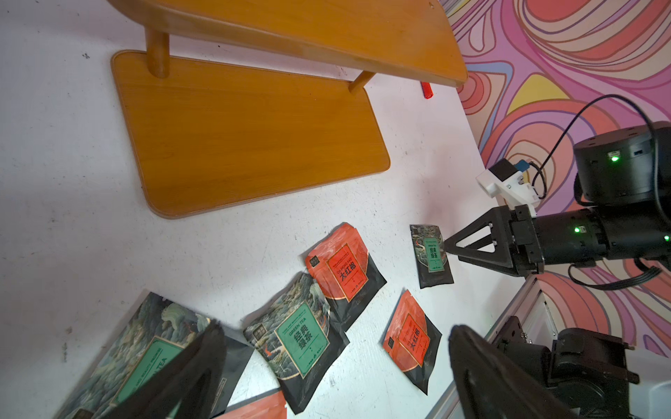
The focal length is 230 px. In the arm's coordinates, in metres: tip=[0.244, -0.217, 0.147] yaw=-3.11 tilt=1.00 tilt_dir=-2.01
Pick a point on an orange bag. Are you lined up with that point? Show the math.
Orange bag: pixel (413, 336)
Going straight down, the gripper lands at: (244, 321)
Offset right in the picture: about 0.208 m
Offset up in the picture: about -0.024 m
Picture right, in the arm's axes = (cos(yaw), sin(yaw)) = (cos(-3.11), sin(-3.11)) = (-1.000, -0.032)
Picture up, in the arm's axes = (-sin(yaw), cos(yaw)) = (0.032, -1.000)
Move = offset right * picture right + offset up * picture up = 0.208 * (-1.000, -0.032) + (-0.024) * (0.032, -1.000) = (-0.209, 0.017) m
New position = tip + move = (0.244, -0.217) + (-0.209, 0.017) = (0.035, -0.200) m
Length of the move = sqrt((-0.209)^2 + 0.017^2) = 0.210 m
Lined up (within 0.02 m)? 0.210 >= 0.02, so no
